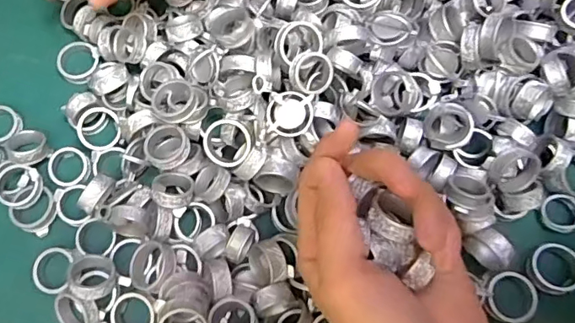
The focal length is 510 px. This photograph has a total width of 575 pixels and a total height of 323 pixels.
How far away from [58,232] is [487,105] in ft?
0.883

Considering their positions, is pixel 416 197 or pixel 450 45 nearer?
pixel 416 197

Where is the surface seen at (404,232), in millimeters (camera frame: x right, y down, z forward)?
(48, 29, 222)

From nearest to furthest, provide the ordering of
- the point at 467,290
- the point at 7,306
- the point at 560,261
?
the point at 467,290 < the point at 7,306 < the point at 560,261

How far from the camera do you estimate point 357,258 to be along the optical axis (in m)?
0.214

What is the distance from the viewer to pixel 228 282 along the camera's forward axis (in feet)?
0.906

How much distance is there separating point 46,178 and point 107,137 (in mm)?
45

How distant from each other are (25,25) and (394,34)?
24.7 centimetres

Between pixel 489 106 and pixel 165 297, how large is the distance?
21.5 cm

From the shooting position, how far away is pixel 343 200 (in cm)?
22.4

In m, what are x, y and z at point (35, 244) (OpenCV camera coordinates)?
(-0.157, 0.052, 0.305)

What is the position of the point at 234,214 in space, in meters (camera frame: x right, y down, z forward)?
(-0.032, 0.031, 0.302)

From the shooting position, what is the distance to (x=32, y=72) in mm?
330

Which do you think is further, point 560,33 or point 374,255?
point 560,33

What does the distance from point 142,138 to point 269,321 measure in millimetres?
128

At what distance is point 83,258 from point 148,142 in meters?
0.077

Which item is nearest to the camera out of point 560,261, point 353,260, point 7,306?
point 353,260

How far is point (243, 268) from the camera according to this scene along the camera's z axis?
11.95 inches

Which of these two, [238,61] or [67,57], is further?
[67,57]

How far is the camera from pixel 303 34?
0.311 meters

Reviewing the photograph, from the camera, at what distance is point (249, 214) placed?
30.5 centimetres

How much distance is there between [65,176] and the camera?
0.307m

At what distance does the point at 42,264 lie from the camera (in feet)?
0.953
